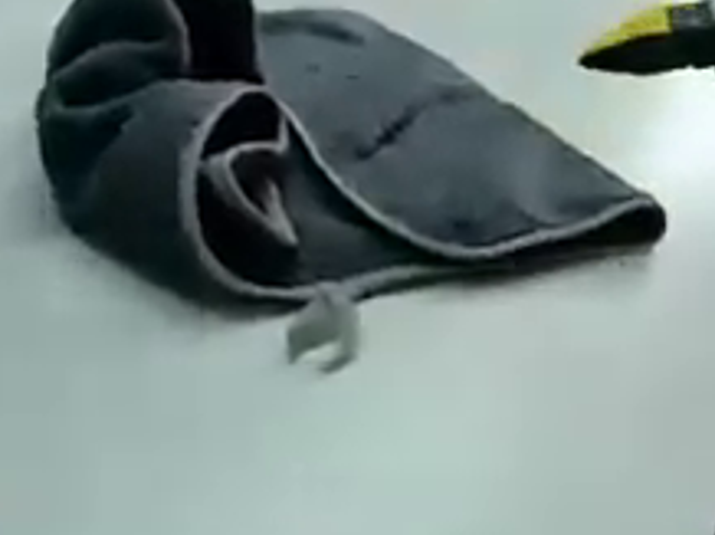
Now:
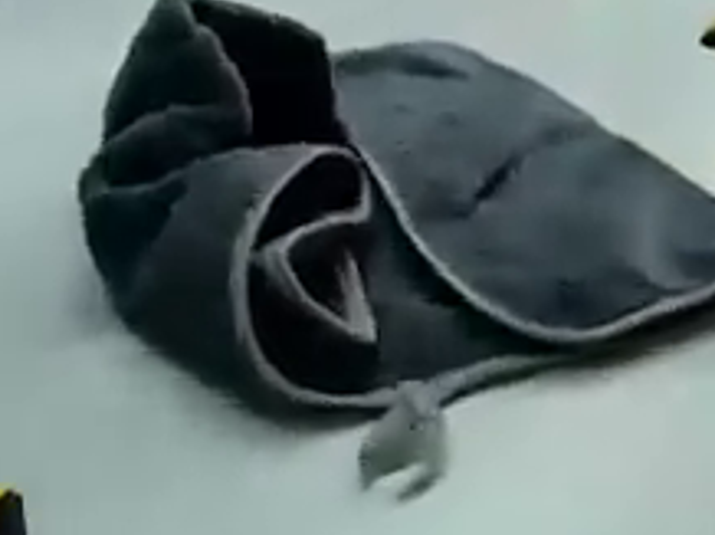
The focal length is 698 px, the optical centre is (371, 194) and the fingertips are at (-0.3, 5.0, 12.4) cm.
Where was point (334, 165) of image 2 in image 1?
[260, 102]
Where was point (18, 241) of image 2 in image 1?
out of view
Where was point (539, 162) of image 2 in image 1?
[433, 117]
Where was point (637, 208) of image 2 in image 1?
[520, 159]
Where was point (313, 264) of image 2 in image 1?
[245, 180]
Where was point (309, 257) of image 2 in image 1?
[243, 173]
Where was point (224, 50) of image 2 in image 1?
out of view
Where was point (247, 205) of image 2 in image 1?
[193, 124]
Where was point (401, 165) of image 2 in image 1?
[311, 111]
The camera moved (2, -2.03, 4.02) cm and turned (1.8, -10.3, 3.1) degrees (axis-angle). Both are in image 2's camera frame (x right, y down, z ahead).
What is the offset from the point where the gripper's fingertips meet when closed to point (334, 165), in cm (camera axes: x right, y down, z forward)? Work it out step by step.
Match in image 1: (260, 102)
Lens distortion: small
Corrected for the turn = (260, 102) rotated by (-1.8, 10.3, -3.1) degrees = (382, 128)
Disparity in x = 382 - 334 = 48 px
Pixels from centre = 382 - 371 = 11 px
Depth = (focal length * move right - pixels from centre * move ahead) / disparity = (698 * 2 - 11 * 4.02) / 48 = (1396 - 44.22) / 48 = 1351.78 / 48 = 28.2 cm
Right of the camera = (x - centre x) * depth / focal length = (334 - 371) * 28.2 / 698 = -1.5 cm
Down from the camera = (y - centre y) * depth / focal length = (165 - 194) * 28.2 / 698 = -1.2 cm
From the fingertips = (right, down, depth) - fingertips = (-1.5, -1.2, 28.2) - (-0.3, 5.0, 12.4) = (-1.2, -6.2, 15.8) cm
Between the fingers? no
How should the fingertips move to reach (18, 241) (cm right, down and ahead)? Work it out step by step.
Match in image 1: out of view, so can't triangulate
Depth ~ 30.7 cm
Right of the camera ~ -17.1 cm
Down from the camera ~ 2.3 cm
From the fingertips = (right, down, depth) - fingertips = (-17.1, 2.3, 30.7) - (-0.3, 5.0, 12.4) = (-16.8, -2.7, 18.3) cm
Between the fingers? no
